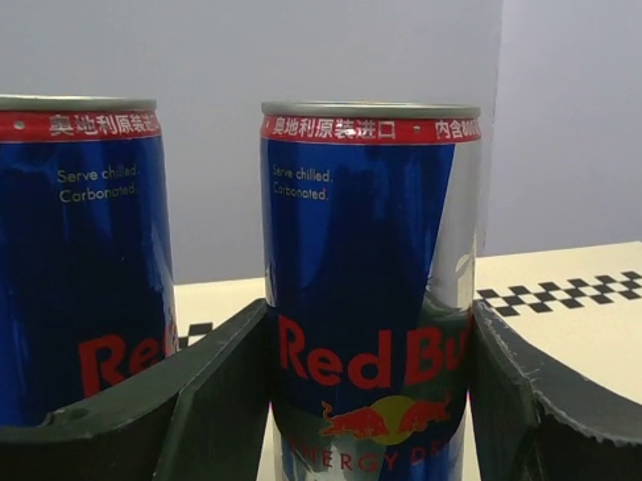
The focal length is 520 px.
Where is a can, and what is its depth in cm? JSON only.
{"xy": [371, 182], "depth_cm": 10.0}
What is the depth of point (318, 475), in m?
0.121
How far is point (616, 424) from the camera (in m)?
0.065
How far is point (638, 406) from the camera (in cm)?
7.8
